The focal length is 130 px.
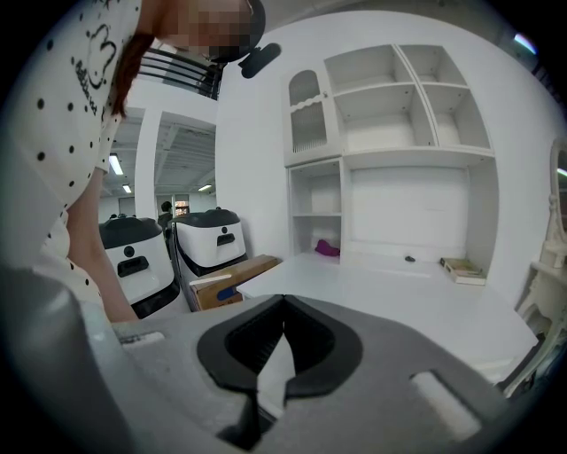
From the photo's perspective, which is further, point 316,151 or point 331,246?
point 331,246

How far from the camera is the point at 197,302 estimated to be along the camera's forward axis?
0.583 meters

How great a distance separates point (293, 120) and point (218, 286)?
38.41 inches

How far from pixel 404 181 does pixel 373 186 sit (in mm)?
173

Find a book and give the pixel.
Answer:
(465, 270)

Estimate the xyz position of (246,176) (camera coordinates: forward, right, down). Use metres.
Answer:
(1.220, -0.373, -0.497)

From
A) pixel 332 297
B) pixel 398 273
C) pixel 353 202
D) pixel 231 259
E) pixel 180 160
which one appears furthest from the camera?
pixel 180 160

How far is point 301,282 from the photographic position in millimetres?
494

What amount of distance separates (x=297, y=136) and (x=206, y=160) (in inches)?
134.07

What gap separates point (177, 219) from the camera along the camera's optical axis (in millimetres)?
873

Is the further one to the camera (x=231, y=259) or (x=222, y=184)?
(x=222, y=184)

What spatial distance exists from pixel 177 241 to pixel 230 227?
17.17 inches

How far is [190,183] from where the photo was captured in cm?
449.5

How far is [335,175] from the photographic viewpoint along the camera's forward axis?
2.508 feet

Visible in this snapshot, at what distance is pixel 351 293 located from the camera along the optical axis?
398mm

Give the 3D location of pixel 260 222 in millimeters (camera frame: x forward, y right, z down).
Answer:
(1190, -228, -48)

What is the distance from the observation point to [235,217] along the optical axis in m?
1.109

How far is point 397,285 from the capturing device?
383 millimetres
